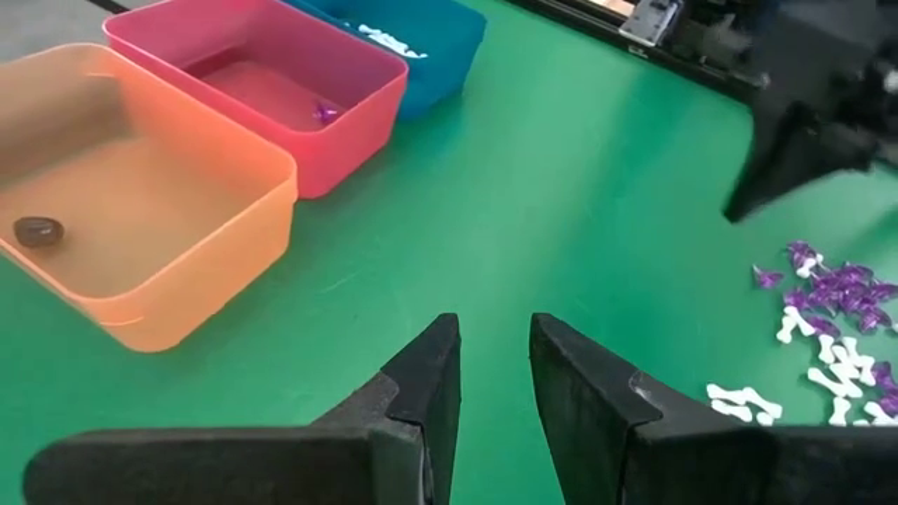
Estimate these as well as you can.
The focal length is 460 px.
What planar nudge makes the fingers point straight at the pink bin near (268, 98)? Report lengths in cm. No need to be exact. Slide 18 centimetres to the left and 5 centimetres up.
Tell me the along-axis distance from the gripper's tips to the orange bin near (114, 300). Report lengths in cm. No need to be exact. Looks like 8 centimetres.
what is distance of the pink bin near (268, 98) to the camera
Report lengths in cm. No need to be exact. 41 centimetres.
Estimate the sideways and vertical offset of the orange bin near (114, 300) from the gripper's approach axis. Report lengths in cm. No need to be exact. The alignment correction needed for the orange bin near (114, 300) in the gripper's frame is 16 centimetres to the left and 3 centimetres down.
